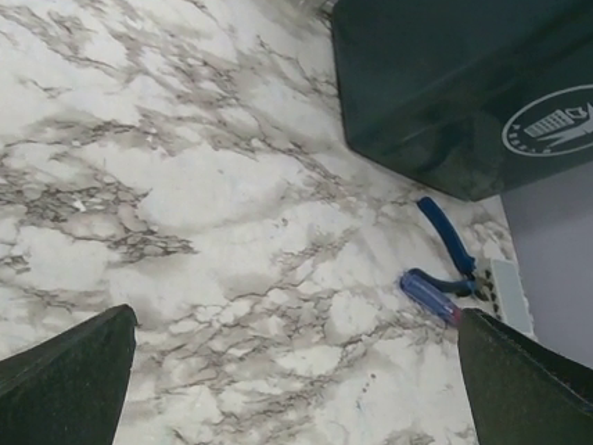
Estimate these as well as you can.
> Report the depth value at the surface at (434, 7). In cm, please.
Roughly 52.8 centimeters from the viewpoint.
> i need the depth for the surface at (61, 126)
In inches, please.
15.2 inches.
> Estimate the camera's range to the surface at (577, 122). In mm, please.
539 millimeters from the camera.
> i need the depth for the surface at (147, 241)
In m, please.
0.398 meters, roughly.
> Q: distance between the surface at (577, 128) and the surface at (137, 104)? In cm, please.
Around 42.7 centimeters, point to point.
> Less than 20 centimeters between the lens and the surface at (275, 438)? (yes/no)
No.
